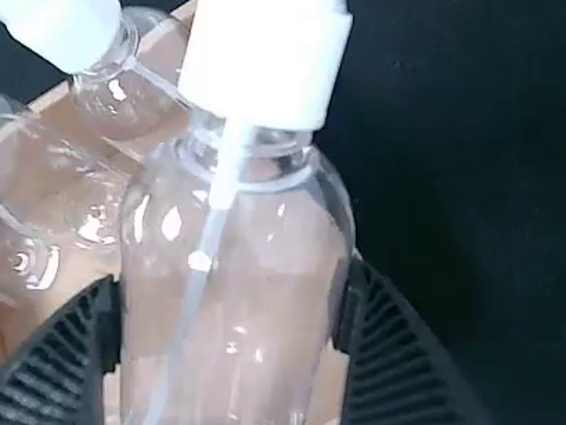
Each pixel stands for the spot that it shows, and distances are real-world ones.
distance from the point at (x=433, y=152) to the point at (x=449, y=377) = 15.3 centimetres.
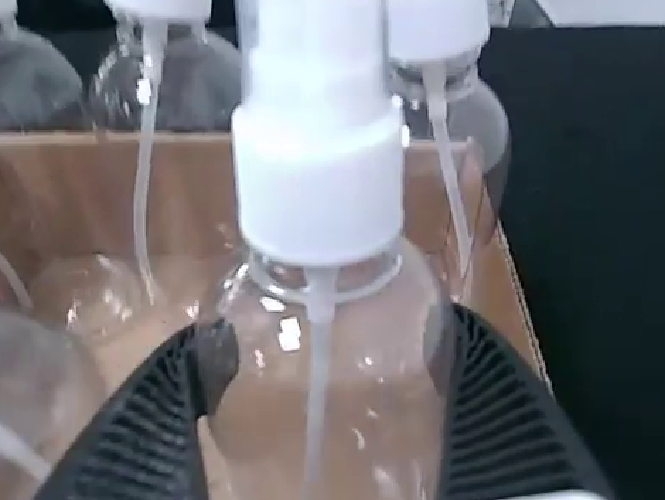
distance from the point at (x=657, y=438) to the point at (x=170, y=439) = 15.5 centimetres.
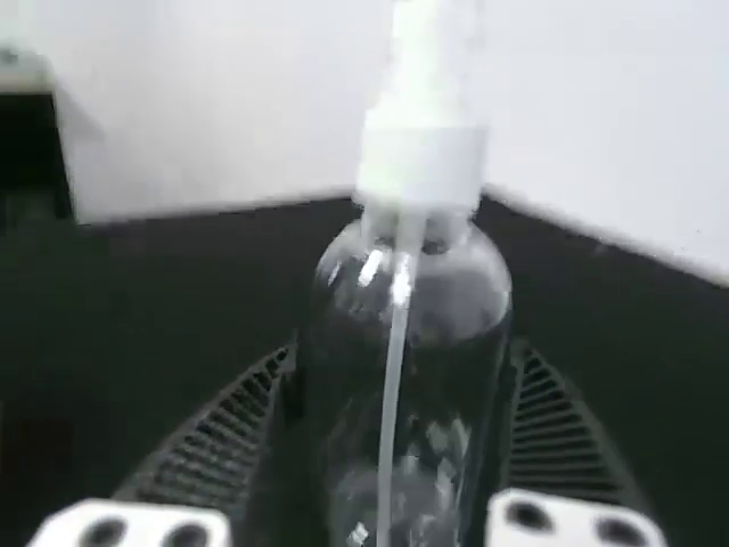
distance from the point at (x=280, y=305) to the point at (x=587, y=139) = 30.2 centimetres.
